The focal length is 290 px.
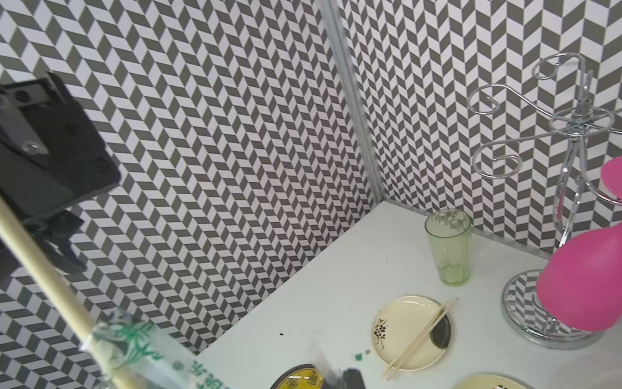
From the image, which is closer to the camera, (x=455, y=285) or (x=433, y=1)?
(x=433, y=1)

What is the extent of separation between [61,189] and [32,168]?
1.8 centimetres

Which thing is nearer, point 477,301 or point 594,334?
point 594,334

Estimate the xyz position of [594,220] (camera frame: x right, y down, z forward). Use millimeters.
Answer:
(473, 40, 455)

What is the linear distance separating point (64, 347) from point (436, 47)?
0.905 metres

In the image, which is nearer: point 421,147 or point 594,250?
point 594,250

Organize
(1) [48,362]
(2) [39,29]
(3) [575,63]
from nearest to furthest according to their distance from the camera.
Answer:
(3) [575,63] → (2) [39,29] → (1) [48,362]

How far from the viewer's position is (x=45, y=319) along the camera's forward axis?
55.3 cm

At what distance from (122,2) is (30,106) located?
0.474m

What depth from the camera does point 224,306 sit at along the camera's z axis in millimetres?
744

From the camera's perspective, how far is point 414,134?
69.8 cm

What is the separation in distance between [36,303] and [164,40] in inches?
20.11

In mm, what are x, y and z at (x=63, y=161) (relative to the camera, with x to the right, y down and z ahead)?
(-133, -15, 164)

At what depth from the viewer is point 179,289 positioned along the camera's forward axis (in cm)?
67.6

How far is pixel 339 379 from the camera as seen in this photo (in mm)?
81

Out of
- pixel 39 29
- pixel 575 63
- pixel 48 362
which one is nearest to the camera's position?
pixel 575 63

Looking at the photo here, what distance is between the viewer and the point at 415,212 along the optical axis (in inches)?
32.76

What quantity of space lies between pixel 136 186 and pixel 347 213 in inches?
22.50

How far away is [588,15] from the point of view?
36.2cm

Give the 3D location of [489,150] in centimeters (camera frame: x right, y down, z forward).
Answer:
(35.0, -7.8, 55.5)

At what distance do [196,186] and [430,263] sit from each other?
0.558 m

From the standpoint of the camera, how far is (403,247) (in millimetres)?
731

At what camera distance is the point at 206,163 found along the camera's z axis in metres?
0.655
